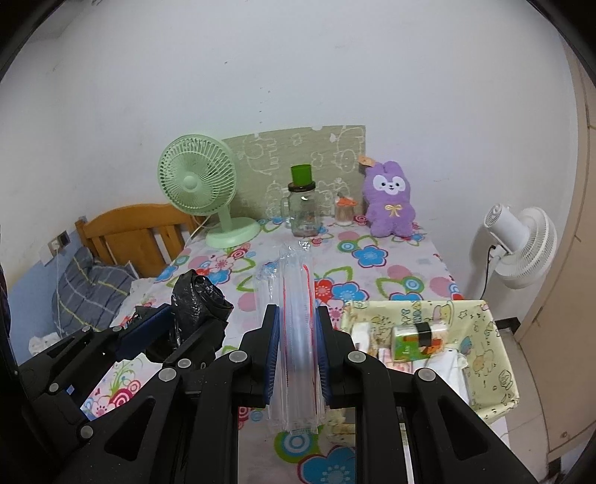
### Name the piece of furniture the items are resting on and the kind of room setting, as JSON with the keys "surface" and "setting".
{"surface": "table", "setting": "indoor room"}

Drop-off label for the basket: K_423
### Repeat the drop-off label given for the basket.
The drop-off label for the basket is K_423.

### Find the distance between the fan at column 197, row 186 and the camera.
48.6 cm.

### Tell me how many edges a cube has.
Twelve edges

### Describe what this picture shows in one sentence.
A black gripper holds clear plastic packaging over a cloth-covered table with a green fan, a glass jar, a purple plush toy and a fabric basket, while a white fan stands to the right.

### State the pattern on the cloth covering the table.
Colourful flowers

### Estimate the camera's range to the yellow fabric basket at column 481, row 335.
20.6 cm.

